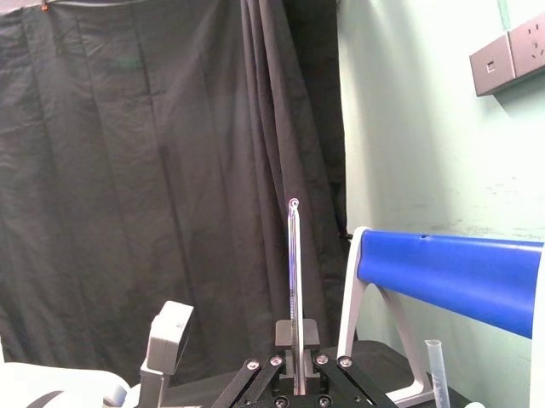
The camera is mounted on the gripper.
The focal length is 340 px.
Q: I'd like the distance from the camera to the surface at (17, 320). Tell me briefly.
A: I'd say 1134 millimetres.
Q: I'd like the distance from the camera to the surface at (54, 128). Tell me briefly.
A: I'd say 1147 millimetres.
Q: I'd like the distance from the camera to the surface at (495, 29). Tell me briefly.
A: I'd say 644 millimetres.
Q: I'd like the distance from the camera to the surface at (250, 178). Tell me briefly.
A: I'd say 1122 millimetres.
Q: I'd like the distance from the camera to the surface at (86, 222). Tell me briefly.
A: I'd say 1143 millimetres.
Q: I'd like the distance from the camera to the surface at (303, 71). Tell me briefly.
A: I'd say 1160 millimetres.
